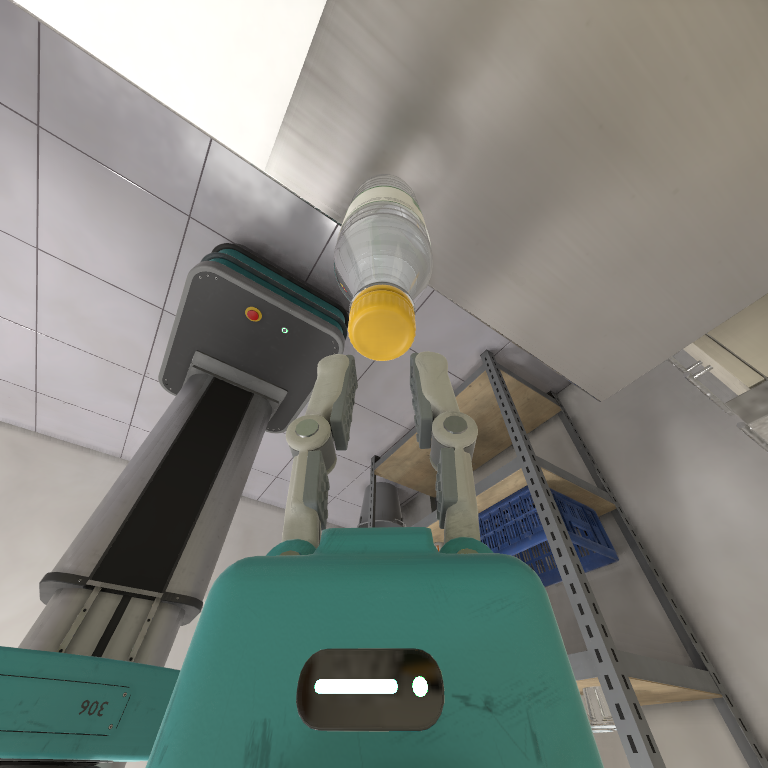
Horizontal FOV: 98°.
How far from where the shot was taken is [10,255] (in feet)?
3.737

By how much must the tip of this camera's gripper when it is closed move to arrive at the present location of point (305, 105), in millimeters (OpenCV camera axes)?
(-62, -223, 144)

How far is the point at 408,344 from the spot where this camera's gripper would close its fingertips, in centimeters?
3.9

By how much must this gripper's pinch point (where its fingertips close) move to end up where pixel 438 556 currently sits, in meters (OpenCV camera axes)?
(0.010, 0.028, -0.062)

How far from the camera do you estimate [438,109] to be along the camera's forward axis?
0.265 m

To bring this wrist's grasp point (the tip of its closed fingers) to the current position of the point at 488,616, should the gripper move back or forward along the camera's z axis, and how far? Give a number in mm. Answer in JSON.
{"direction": "back", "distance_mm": 71}

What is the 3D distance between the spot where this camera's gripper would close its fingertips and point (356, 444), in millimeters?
1708

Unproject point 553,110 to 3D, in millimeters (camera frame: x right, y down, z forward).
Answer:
(135, -219, 265)

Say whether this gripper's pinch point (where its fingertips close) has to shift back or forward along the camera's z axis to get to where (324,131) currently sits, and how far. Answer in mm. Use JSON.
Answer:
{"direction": "forward", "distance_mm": 154}

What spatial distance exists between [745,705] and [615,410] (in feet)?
2.694

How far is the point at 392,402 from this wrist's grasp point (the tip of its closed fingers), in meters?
1.466

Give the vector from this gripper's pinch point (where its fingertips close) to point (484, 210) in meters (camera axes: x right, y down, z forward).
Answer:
(0.095, -0.165, 0.192)

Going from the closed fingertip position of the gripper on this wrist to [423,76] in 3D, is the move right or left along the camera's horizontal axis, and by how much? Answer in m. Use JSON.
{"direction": "right", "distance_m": 0.030}

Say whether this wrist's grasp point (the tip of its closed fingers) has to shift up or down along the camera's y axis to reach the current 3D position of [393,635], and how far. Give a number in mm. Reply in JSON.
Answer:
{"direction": "down", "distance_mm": 35}

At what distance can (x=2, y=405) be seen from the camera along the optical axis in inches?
63.53

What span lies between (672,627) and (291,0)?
1409mm

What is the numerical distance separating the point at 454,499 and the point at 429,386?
39mm

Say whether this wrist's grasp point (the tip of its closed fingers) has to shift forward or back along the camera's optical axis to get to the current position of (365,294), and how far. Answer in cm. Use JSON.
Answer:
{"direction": "forward", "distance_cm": 2.9}

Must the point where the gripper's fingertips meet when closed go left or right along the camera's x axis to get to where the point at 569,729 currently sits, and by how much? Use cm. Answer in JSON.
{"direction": "right", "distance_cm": 2.3}

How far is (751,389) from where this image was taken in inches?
16.27
